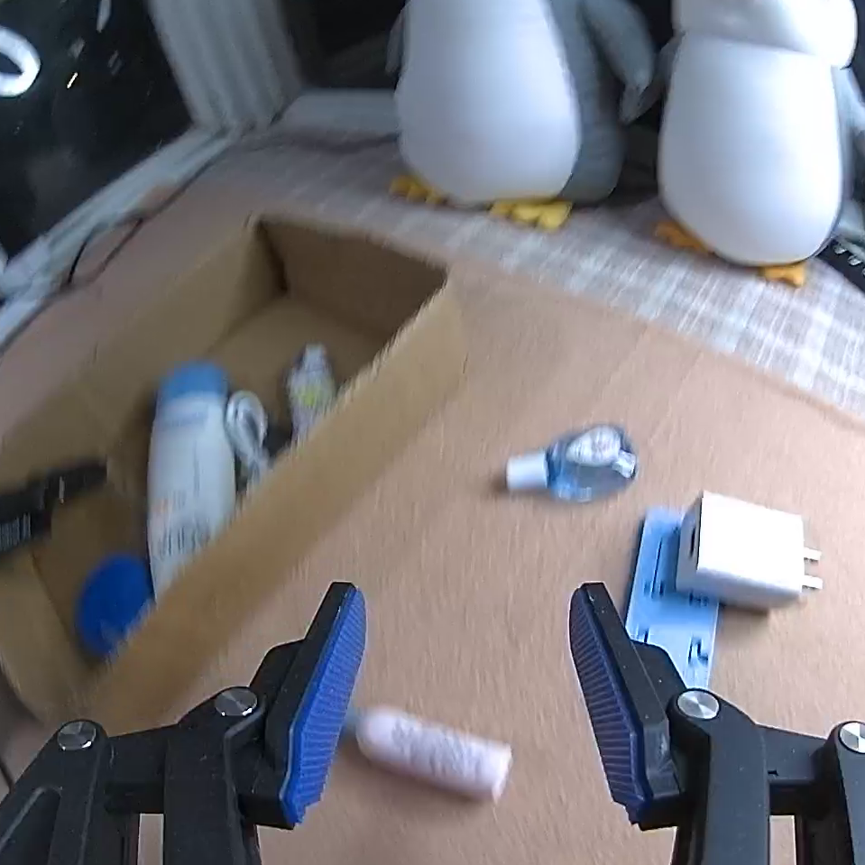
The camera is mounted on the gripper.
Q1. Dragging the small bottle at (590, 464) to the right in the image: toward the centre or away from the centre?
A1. away from the centre

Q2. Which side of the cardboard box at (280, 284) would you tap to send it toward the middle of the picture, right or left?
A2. left

